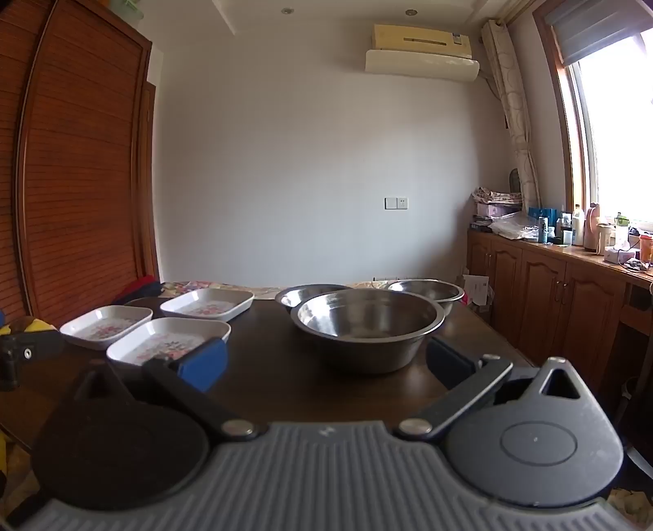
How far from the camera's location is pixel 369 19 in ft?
5.893

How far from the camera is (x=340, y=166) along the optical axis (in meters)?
2.132

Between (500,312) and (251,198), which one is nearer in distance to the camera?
(500,312)

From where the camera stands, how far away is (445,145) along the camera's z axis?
2.070 meters

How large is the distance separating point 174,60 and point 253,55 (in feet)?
2.525

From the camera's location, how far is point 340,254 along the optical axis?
2268 mm

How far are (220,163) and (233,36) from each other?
1.166 metres

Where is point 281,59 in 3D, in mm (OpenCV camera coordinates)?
(-379, -1653, 1946)

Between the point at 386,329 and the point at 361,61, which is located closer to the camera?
the point at 386,329

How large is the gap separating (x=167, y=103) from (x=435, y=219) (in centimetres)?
240.9

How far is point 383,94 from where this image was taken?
2.001 metres

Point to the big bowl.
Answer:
(369, 329)

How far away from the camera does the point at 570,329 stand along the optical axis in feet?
3.365

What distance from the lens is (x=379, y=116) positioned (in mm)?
2043

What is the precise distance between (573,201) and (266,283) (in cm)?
224.8

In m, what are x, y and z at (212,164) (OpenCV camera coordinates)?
(-0.911, -0.815, 2.135)

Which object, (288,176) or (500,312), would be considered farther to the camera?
(288,176)

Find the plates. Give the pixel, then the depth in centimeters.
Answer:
(169, 341), 35.8 centimeters

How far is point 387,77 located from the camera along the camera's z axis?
1.968 meters
